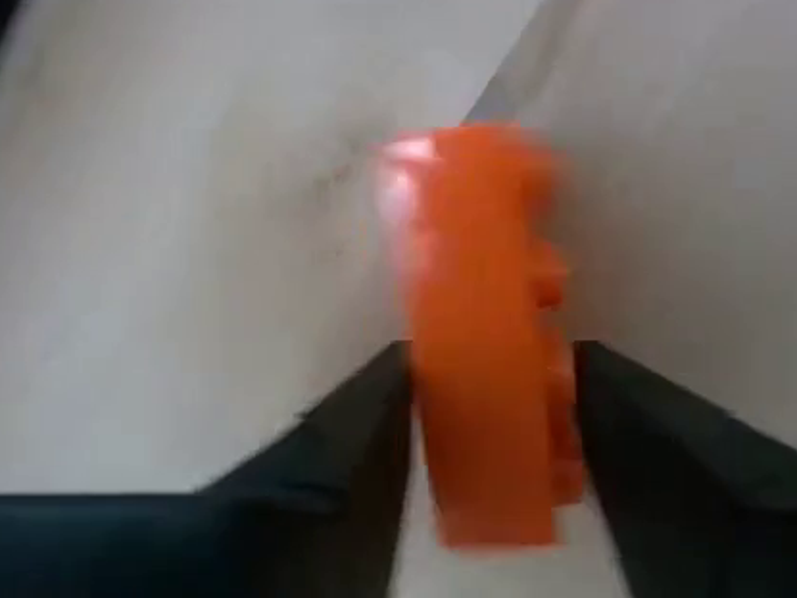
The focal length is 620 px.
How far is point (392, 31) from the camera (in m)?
0.12
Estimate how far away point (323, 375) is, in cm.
13.0
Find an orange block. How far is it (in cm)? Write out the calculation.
Position in the image: (463, 177)
Edges: (462, 128), (501, 545)
Size in pixels = √((501 − 462)² + (545 − 128)²) = 419 px
Physical size ≈ 6.4 cm
Depth = focal length × physical size ÷ size in pixels = 620 × 6.4 ÷ 419 = 9.5 cm
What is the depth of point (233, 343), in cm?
13.3
